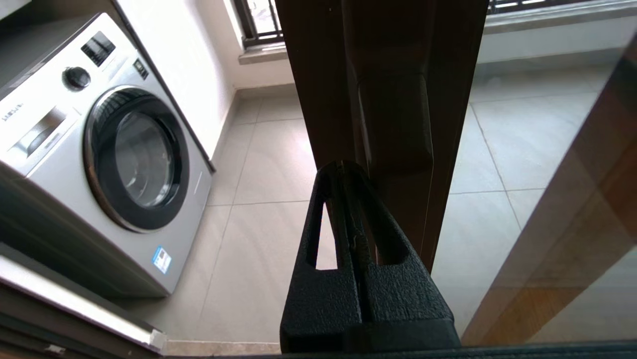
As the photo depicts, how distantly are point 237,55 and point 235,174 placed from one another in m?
0.735

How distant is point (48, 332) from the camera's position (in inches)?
30.77

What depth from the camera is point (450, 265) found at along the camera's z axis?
1.132m

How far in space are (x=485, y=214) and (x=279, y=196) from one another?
0.874 m

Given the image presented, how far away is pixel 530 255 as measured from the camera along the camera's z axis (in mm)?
349

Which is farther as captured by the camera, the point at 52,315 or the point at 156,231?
the point at 156,231

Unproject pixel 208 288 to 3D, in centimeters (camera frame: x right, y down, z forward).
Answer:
(-41.6, 44.0, 129.3)

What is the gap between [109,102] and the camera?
98.9 cm

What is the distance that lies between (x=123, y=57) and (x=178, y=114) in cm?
33.2

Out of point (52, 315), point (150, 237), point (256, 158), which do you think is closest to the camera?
point (52, 315)

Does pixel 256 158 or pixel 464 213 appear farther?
pixel 256 158

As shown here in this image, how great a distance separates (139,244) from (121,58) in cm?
62.3

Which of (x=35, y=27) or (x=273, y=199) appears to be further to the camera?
(x=273, y=199)

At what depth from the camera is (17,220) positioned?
2.933 ft

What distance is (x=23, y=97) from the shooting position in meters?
0.791

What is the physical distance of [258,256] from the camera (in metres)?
1.337

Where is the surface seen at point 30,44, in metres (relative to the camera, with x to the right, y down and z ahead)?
(-0.815, -0.390, 0.945)

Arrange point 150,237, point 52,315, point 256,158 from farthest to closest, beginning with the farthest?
point 256,158, point 150,237, point 52,315

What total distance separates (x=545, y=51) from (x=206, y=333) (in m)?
2.022

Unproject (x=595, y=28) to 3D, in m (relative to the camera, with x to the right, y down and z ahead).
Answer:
(1.351, -0.710, 1.496)

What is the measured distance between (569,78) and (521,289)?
5.319 ft

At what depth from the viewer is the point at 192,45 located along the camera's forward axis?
5.243 feet

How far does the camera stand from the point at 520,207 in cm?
120.3
